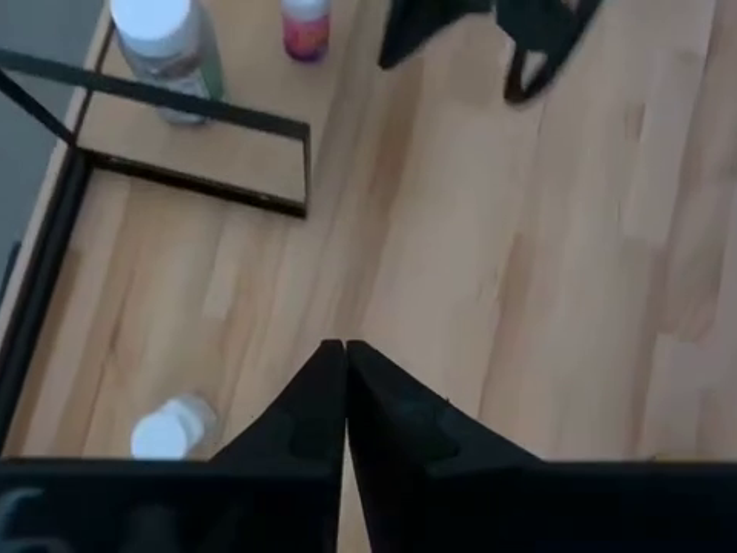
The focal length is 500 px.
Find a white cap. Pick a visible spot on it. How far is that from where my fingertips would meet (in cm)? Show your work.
Where the fingertips would meet: at (351, 367), depth ~ 11.0 cm
White cap: at (171, 25), depth ~ 29.7 cm
Forward = object depth - fingertip depth = 29.7 - 11.0 = 18.7 cm
Right of the fingertips ~ -9.1 cm
Down from the fingertips ~ -17.3 cm
Total distance = sqrt(forward**2 + right**2 + down**2) = sqrt(18.7**2 + (-9.1)**2 + (-17.3)**2) = 27.1 cm
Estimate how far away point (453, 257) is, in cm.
44.1
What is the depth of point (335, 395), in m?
0.08
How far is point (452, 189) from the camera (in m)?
0.45
